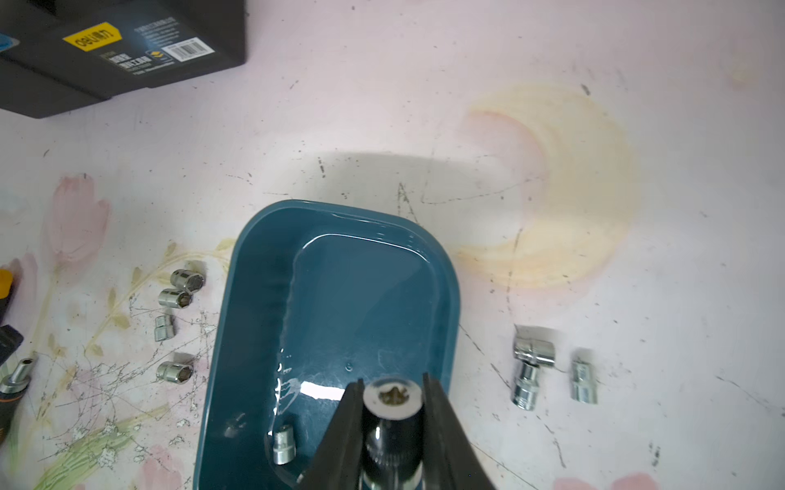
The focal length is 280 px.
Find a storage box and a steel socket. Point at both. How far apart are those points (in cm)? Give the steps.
Storage box: pixel (255, 297), depth: about 21.8 cm
Steel socket: pixel (393, 397), depth: about 8.1 cm
Difference in the image plane: about 10.7 cm
Depth difference = 21.8 - 8.1 = 13.7 cm
Straight-line distance = sqrt(difference in the image plane^2 + depth difference^2) = sqrt(10.7^2 + 13.7^2) = 17.4 cm
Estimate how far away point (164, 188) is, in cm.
31.0
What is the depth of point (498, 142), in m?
0.223
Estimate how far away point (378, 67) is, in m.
0.252
